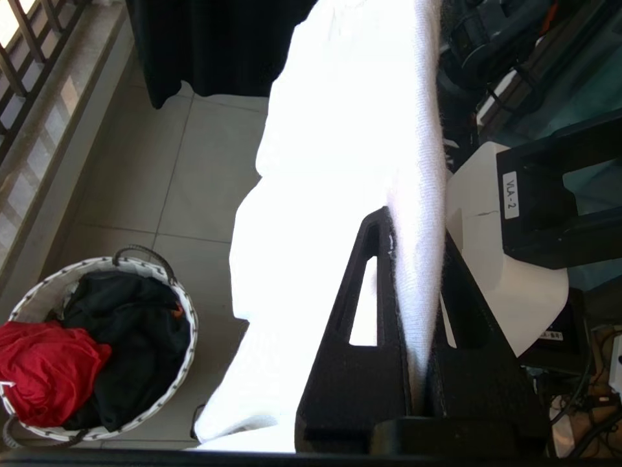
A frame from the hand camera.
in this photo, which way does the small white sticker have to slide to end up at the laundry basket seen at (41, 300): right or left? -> left
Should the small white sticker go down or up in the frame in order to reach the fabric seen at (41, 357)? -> down
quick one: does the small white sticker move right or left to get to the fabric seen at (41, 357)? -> left
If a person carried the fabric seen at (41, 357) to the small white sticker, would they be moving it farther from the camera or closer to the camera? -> closer
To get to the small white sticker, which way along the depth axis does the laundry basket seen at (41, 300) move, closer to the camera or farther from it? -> closer
